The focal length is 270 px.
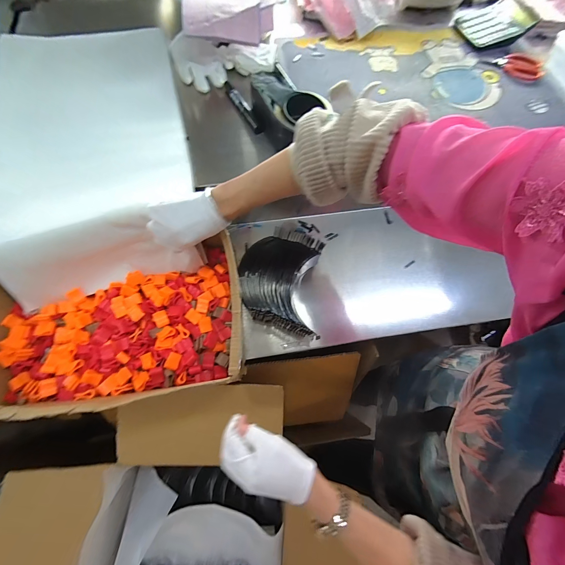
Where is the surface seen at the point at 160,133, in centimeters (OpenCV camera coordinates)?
(-22.1, -27.0, 49.0)

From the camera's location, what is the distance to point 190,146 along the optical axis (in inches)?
19.76

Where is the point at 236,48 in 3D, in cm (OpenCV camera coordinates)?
(-9.1, -46.4, 53.7)

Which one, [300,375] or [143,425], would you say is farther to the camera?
[300,375]

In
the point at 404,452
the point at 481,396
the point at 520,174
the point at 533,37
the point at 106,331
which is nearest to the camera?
the point at 520,174

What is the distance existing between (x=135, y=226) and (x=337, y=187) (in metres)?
0.323

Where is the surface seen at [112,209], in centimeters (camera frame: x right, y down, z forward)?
(-29.8, -12.7, 47.3)

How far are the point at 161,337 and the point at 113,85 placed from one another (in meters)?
0.474

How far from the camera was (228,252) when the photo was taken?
1.474 feet

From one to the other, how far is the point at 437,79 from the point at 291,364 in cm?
69.5

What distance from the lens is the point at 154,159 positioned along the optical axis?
477 millimetres

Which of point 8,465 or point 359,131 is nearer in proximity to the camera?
point 359,131

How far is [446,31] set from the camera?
633 millimetres

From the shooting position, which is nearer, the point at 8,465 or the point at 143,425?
the point at 143,425

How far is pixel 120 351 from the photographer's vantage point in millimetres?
465

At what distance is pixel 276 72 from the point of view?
1.850 ft

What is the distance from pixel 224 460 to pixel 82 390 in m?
0.282

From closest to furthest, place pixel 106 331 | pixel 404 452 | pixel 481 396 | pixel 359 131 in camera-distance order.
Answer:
pixel 481 396, pixel 359 131, pixel 106 331, pixel 404 452

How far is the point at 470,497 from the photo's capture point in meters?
0.216

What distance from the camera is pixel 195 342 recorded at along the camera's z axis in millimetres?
486

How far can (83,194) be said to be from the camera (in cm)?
46.6

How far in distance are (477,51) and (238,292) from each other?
2.561 feet

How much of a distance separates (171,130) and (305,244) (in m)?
0.326
